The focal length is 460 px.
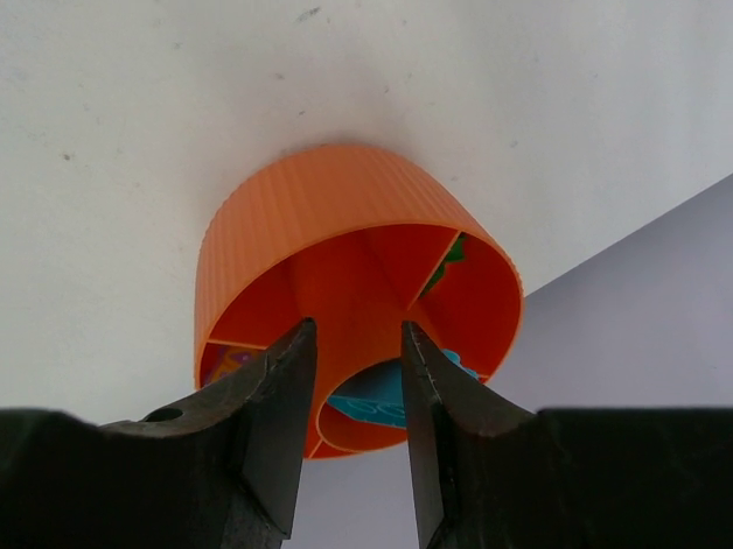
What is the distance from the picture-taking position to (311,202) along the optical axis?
175mm

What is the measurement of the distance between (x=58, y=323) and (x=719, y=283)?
0.444 m

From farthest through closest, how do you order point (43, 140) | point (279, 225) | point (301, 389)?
1. point (43, 140)
2. point (279, 225)
3. point (301, 389)

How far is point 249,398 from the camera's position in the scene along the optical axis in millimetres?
84

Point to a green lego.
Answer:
[454,252]

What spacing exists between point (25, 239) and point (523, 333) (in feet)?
1.149

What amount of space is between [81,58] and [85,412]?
0.781 ft

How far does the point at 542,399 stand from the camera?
1.170ft

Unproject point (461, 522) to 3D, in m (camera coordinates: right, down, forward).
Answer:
(0.013, 0.035, 0.063)

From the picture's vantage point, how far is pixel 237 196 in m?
0.211

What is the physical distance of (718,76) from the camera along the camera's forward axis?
0.880ft

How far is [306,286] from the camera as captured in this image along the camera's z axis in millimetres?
207

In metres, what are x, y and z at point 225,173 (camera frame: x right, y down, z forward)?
(-0.068, -0.049, 0.224)

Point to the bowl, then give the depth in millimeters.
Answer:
(328, 205), 170 millimeters

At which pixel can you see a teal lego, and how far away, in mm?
(382, 400), 171 mm

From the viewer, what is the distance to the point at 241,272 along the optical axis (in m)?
0.164

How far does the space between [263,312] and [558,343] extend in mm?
271

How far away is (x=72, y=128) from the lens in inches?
7.54

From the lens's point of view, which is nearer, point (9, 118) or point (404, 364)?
point (404, 364)
